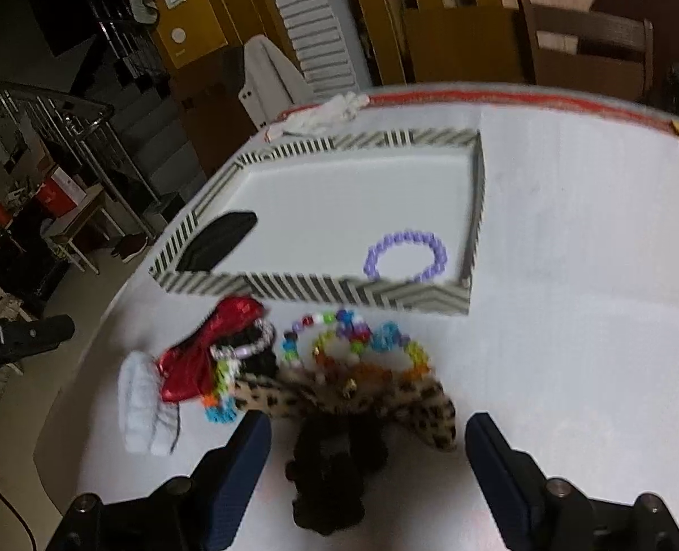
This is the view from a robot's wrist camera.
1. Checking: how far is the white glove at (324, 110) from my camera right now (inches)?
22.8
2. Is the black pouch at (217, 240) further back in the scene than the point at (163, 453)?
yes
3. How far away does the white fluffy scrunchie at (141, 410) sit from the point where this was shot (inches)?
8.7
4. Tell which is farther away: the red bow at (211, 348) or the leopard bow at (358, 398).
red bow
